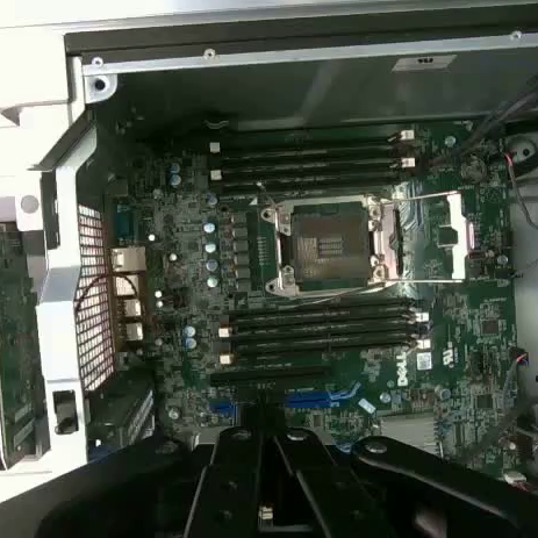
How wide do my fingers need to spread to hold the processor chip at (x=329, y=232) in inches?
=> 2.3
